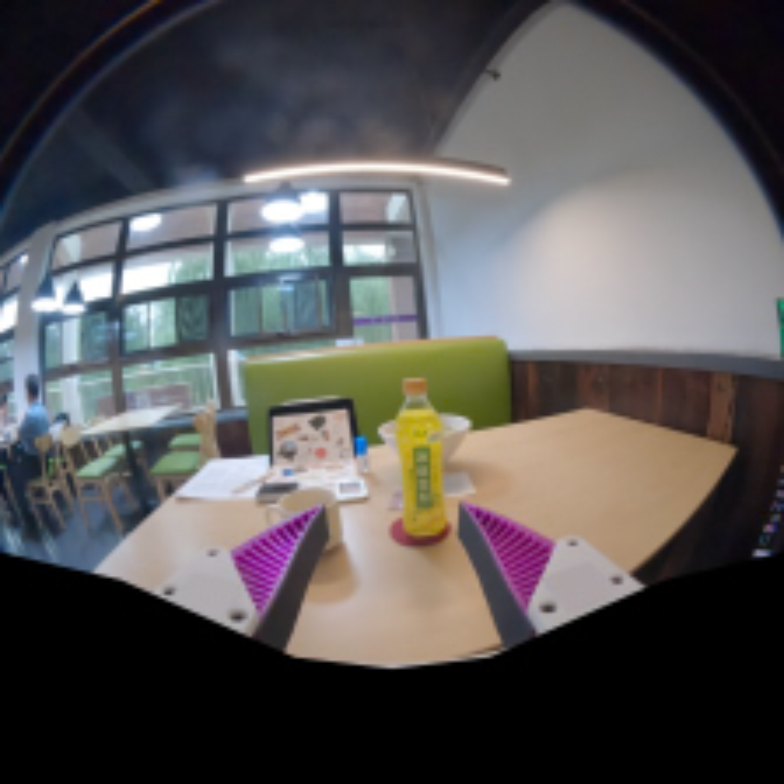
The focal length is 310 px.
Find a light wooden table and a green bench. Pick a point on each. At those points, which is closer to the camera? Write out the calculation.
Light wooden table: at (579, 474), depth ≈ 53.0 cm
Green bench: at (369, 379), depth ≈ 139.7 cm
Comparison: 53.0 < 139.7
Answer: light wooden table
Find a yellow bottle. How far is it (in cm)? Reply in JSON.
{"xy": [418, 453], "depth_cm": 40.1}
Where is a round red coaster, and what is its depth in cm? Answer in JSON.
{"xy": [418, 540], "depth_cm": 41.2}
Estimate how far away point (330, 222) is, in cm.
282.6
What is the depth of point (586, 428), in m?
0.790
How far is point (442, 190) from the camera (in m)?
2.342
